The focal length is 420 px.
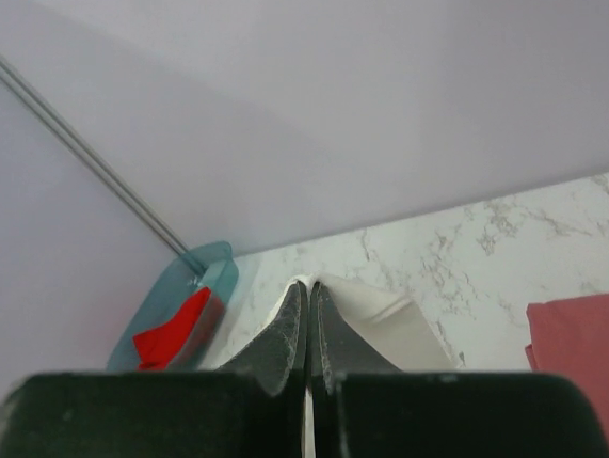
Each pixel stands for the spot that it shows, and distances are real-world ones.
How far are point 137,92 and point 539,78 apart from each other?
700 mm

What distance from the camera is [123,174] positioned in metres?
0.998

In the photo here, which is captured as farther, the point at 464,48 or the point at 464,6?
the point at 464,48

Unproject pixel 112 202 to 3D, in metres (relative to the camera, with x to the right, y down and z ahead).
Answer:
(-0.461, -0.064, 1.012)

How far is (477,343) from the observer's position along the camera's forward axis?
22.16 inches

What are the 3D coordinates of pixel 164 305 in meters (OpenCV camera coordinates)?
(-0.351, 0.194, 1.052)

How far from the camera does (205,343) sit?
878 mm

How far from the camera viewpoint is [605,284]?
52.5 centimetres

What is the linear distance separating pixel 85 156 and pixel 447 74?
2.589 feet

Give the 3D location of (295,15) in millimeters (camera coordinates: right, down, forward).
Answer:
(-13, -320, 629)

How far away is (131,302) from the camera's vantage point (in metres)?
1.002

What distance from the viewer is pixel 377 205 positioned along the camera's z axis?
2.778ft

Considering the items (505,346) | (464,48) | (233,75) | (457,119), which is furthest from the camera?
(233,75)

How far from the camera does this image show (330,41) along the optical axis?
643 mm

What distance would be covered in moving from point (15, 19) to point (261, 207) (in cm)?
57.1

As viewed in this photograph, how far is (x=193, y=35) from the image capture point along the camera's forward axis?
2.293 ft

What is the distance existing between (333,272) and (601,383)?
0.512 metres

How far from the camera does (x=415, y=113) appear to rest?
27.02 inches

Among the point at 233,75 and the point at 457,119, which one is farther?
the point at 233,75

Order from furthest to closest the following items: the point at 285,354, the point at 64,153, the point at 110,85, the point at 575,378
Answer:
1. the point at 64,153
2. the point at 110,85
3. the point at 575,378
4. the point at 285,354

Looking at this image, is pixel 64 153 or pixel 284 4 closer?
pixel 284 4

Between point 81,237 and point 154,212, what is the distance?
186mm

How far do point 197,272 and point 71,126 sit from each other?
0.460m
